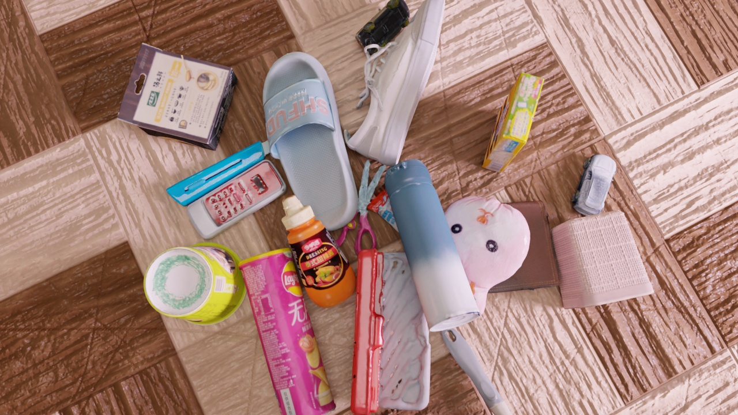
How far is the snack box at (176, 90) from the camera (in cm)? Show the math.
Opposite edges: (128, 83), (227, 112)
Physical span ≈ 14.3 cm
Apparent span = √((227 − 128)² + (112 − 83)²) = 103 px
Focal length ≈ 530 px
Distance = focal length × physical span ÷ apparent span = 530 × 14.3 ÷ 103 = 73.6 cm
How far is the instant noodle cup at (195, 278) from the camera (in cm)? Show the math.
Opposite edges: (143, 286), (245, 286)
Physical span ≈ 12.6 cm
Apparent span = 245 − 143 = 102 px
Distance = focal length × physical span ÷ apparent span = 530 × 12.6 ÷ 102 = 65.5 cm
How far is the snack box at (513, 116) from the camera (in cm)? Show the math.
Opposite edges: (528, 73), (497, 172)
Physical span ≈ 13.5 cm
Apparent span = √((528 − 497)² + (172 − 73)²) = 104 px
Distance = focal length × physical span ÷ apparent span = 530 × 13.5 ÷ 104 = 68.8 cm
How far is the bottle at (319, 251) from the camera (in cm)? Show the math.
Opposite edges: (285, 198), (341, 302)
Physical span ≈ 15.2 cm
Apparent span = √((341 − 285)² + (302 − 198)²) = 118 px
Distance = focal length × physical span ÷ apparent span = 530 × 15.2 ÷ 118 = 68.3 cm
